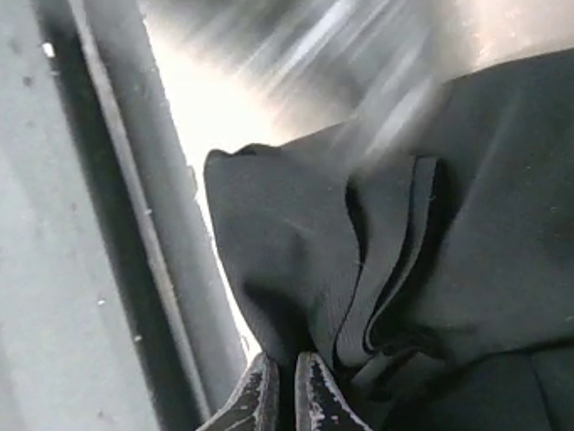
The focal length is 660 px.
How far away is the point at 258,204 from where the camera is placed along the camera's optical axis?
13.9cm

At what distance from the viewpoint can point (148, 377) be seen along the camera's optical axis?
0.194 meters

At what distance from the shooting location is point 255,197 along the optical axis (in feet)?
0.456

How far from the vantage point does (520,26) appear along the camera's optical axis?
4.84 inches

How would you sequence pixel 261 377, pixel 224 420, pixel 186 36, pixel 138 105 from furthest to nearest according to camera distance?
pixel 138 105
pixel 186 36
pixel 261 377
pixel 224 420

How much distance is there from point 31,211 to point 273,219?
0.113 meters

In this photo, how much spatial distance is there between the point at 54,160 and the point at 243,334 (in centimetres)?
8.5

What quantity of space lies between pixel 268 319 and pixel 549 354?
0.184 feet

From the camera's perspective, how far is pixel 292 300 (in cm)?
13.8

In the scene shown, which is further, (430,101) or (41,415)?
(41,415)

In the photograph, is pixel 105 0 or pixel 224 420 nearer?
pixel 224 420

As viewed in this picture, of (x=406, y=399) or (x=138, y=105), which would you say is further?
(x=138, y=105)

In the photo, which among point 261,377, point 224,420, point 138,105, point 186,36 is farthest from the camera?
point 138,105

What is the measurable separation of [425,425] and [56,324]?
13.3cm

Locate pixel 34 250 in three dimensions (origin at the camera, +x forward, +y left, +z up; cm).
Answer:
(21.7, 8.2, -1.1)

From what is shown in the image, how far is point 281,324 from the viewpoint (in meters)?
0.138

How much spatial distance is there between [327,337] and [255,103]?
61 mm

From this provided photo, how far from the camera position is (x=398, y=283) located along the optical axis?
124mm

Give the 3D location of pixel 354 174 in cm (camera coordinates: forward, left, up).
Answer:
(13.2, -1.3, 0.8)

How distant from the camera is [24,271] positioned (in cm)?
22.0

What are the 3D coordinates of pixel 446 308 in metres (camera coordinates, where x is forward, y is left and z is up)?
(0.120, -0.030, -0.017)

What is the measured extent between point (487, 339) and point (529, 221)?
2.3cm

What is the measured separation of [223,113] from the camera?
0.552 feet
